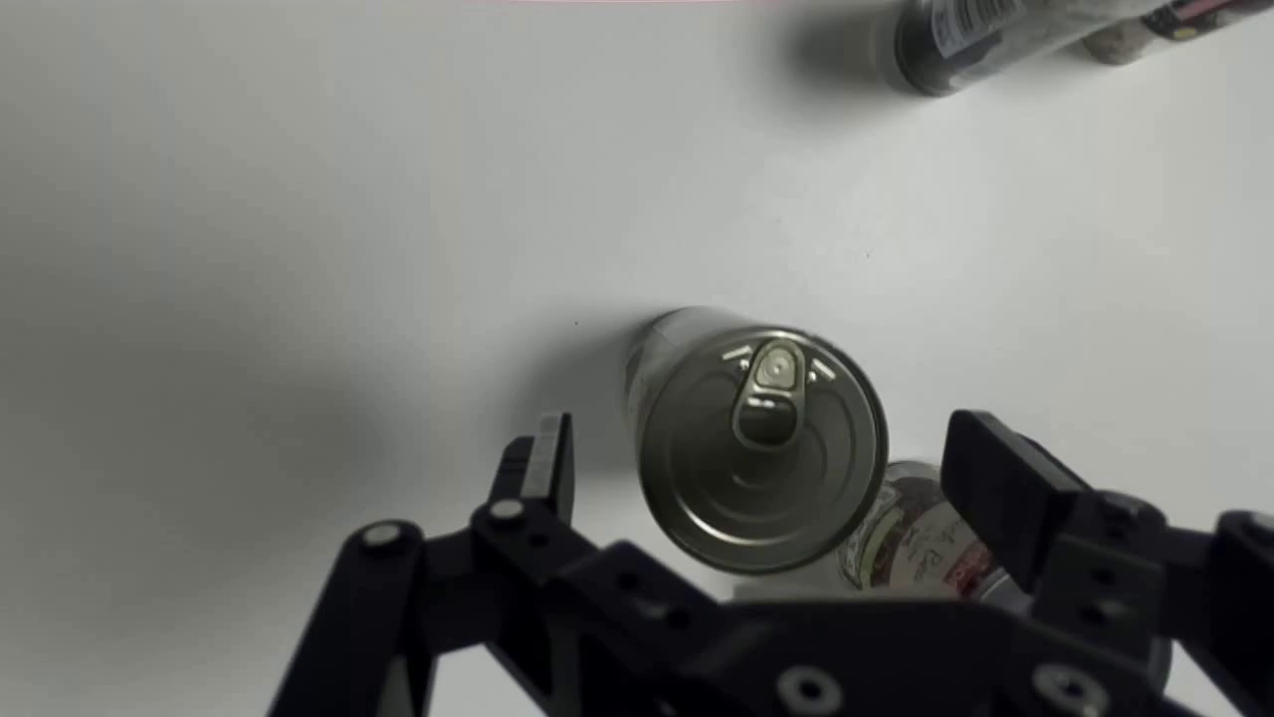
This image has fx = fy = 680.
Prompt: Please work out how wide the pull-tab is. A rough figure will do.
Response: about 14 millimeters

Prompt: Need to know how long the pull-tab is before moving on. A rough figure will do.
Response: about 24 millimeters

